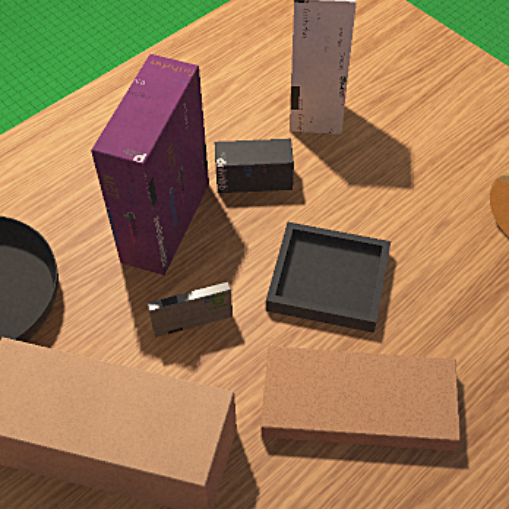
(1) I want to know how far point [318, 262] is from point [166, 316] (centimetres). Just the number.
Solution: 15.4
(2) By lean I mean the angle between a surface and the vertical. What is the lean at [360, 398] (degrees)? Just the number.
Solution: 90
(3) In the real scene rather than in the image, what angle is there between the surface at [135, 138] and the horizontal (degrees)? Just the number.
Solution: 0
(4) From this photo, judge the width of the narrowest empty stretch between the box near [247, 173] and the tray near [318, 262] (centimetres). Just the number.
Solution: 5.3
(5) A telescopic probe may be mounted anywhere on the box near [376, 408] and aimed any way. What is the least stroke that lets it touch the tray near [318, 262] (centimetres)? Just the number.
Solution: 3.2
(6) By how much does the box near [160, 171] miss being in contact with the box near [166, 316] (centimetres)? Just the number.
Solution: 5.2
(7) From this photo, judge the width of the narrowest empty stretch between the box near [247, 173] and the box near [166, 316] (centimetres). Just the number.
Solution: 13.4
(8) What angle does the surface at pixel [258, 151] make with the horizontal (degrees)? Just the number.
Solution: 0
